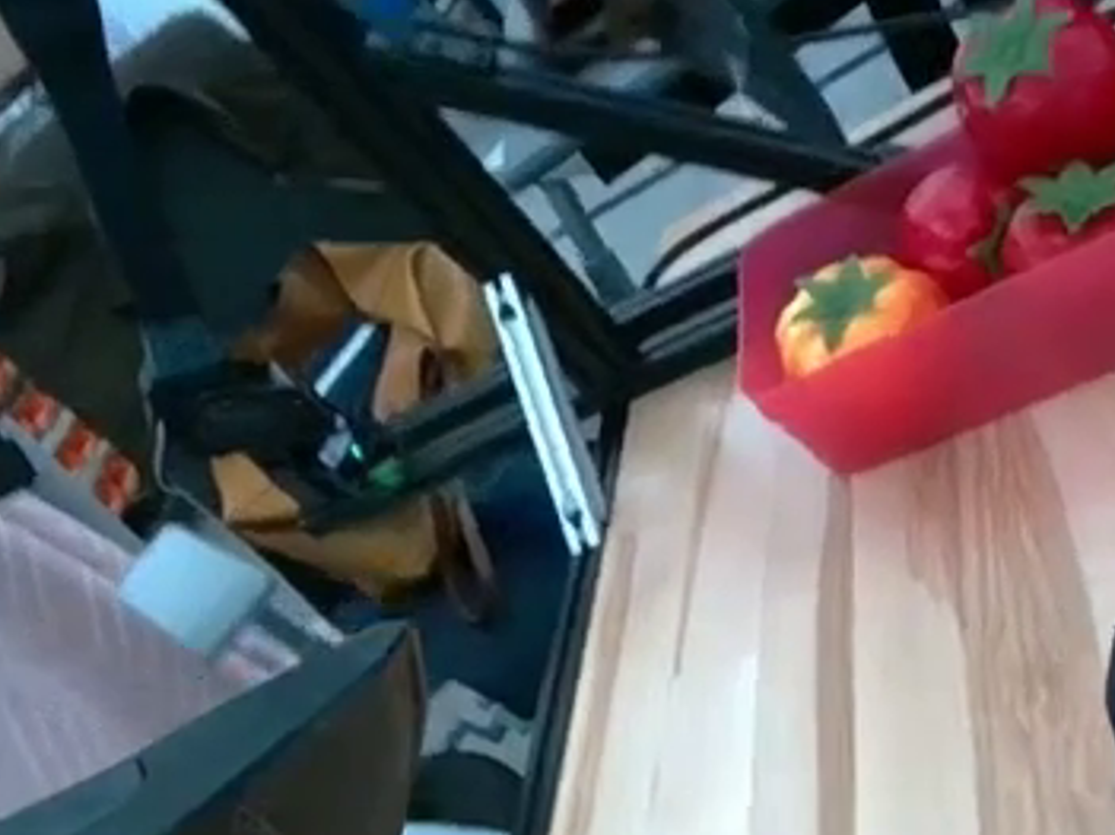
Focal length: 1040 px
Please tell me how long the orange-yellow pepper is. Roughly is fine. 3in
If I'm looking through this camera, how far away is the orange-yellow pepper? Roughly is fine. 17in
